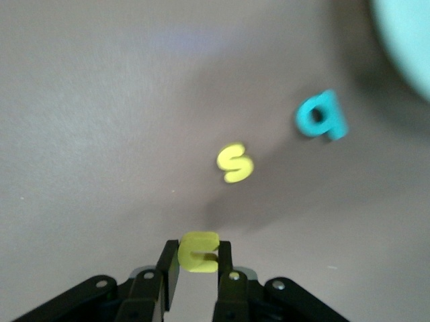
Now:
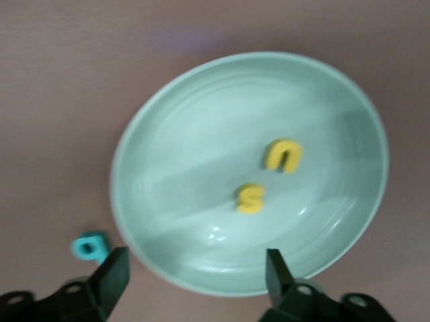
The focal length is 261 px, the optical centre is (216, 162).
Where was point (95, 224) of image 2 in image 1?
[317, 82]
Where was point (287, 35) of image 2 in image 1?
out of view
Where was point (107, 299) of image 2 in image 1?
on the gripper
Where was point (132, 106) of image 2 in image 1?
out of view
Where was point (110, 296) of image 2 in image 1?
on the gripper
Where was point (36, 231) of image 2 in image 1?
[247, 113]
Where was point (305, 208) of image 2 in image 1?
out of view
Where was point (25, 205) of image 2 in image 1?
[233, 76]
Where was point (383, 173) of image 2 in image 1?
out of view
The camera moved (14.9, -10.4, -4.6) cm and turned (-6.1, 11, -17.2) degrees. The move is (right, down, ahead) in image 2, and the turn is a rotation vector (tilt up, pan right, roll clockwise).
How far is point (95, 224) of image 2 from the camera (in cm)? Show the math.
Match in image 1: (317, 82)
Lens distortion: small
Corrected for the turn = (317, 82) rotated by (6.1, -11, 17.2) degrees = (288, 83)
Shift in x = 288 − 95 = 193 px
Pixels from centre = 288 − 216 = 72 px
Depth = (focal length × move right − pixels from centre × move ahead) ÷ shift = (261 × 14.9 − 72 × (-4.6)) ÷ 193 = (3888.9 − (-331.2)) ÷ 193 = 4220.1 ÷ 193 = 21.9 cm
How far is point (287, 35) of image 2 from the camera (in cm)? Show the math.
Match in image 1: out of view, so can't triangulate
Estimated depth ≈ 17.0 cm
